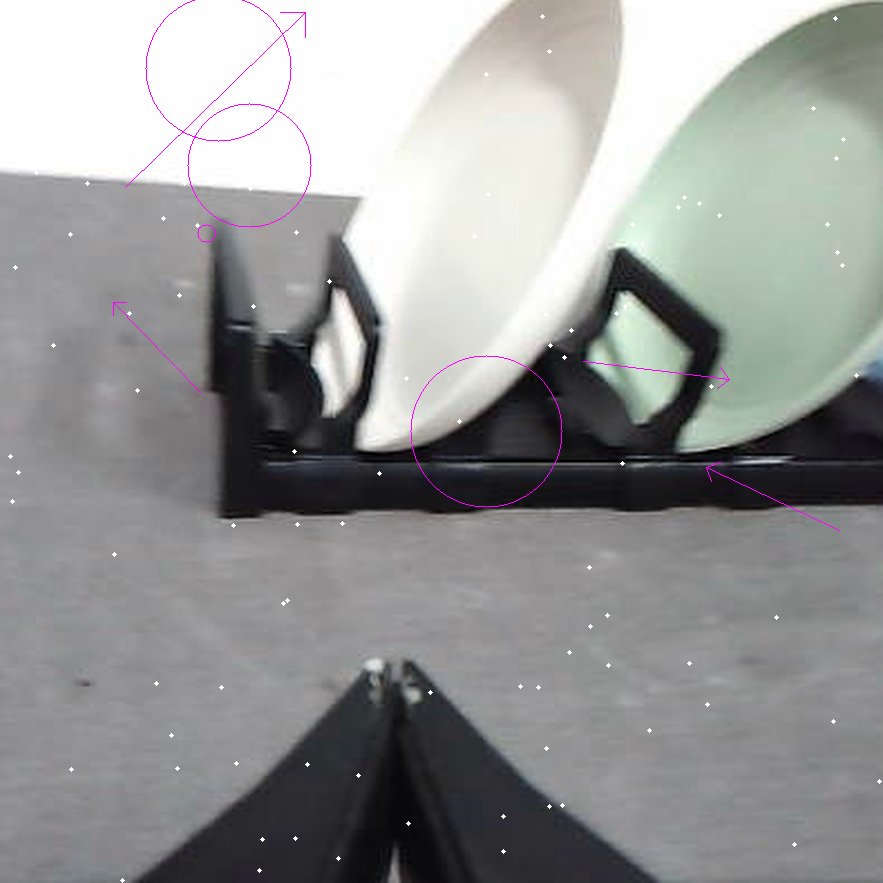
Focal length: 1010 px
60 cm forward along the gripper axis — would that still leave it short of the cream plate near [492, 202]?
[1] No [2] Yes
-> 1
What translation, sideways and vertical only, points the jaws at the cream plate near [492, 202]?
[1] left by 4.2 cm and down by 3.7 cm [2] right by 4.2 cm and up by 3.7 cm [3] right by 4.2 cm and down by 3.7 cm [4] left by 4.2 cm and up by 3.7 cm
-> 2
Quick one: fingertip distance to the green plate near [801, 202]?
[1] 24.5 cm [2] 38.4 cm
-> 2
